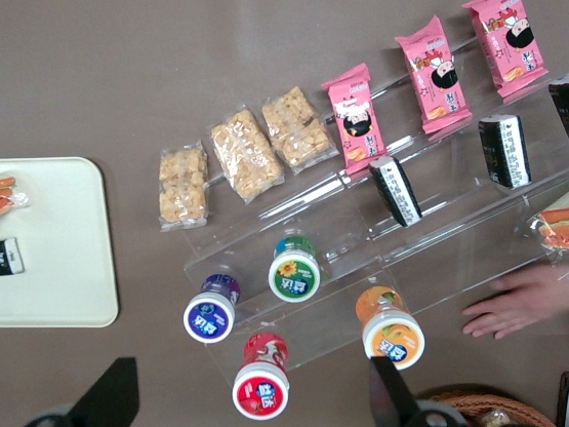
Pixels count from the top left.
lens-to-point (126,115) distance ... 561 millimeters.
blue-lidded bottle visible ... True.
point (276,155) z-depth ... 533 millimeters.
red-lidded bottle pixel ... (259,389)
the orange bottle @ (393,333) camera depth ... 362 millimeters.
can see the green gum ... True.
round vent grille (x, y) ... Can't see any round vent grille.
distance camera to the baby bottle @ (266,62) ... Not in this picture.
